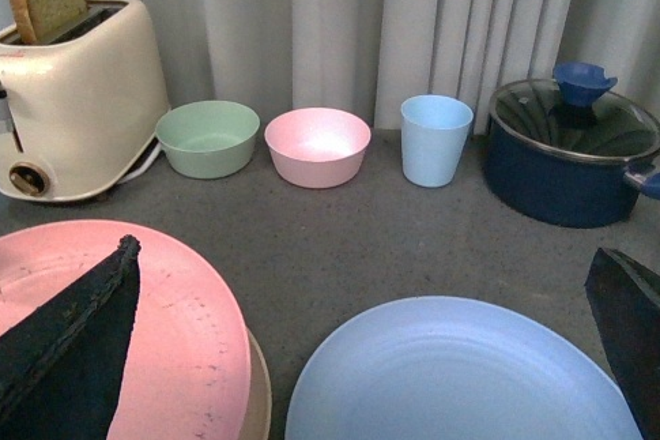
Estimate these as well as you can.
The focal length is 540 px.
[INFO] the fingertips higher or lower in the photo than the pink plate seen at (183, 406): Higher
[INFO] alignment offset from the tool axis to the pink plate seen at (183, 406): Left by 0.086 m and down by 0.226 m
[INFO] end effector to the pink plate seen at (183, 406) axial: 0.122 m
